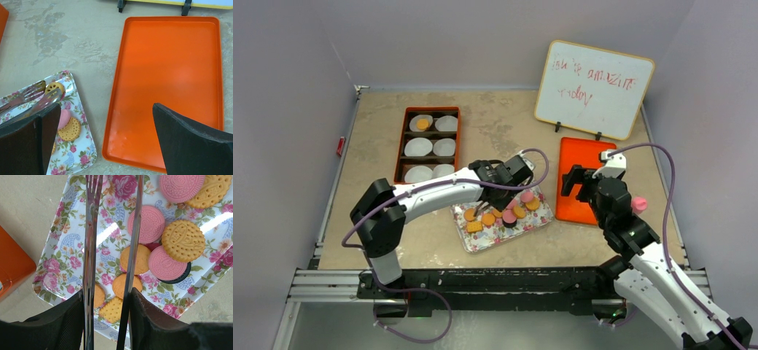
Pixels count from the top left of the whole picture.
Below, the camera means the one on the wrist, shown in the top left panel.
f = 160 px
What is the projected distance from the fingertips to the flat orange tray at <168, 73> along the approach direction? Give it in cm.
14.8 centimeters.
what sideways move puts the gripper in line with the flat orange tray at <168, 73>? Give it in cm.
Right: 12.8 centimeters.
